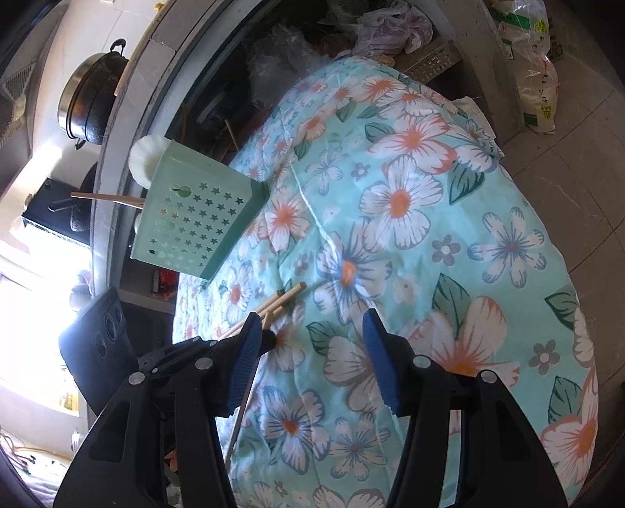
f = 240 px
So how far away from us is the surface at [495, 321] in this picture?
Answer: 9.1 centimetres
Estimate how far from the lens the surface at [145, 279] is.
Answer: 89.9 centimetres
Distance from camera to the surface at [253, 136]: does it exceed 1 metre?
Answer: no
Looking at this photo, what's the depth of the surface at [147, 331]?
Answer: 125.6 centimetres
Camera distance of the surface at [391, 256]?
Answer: 14.7 centimetres
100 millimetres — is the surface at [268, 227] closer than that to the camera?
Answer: no
